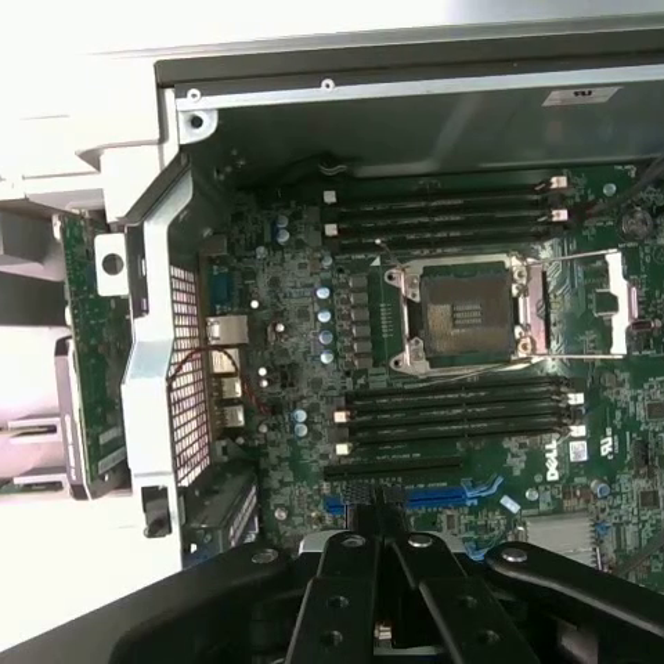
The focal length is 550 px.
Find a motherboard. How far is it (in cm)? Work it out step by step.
Position in the image: (459, 342)
Opposite edges: (435, 176), (453, 535)
Size in pixels = sqrt((453 - 435)^2 + (535 - 176)^2) = 359 px
Actual size ≈ 23.4 cm
Depth = focal length * actual size / size in pixels = 550 * 23.4 / 359 = 35.8 cm
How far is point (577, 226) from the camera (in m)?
0.340
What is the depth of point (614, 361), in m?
0.354
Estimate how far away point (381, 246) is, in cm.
35.0
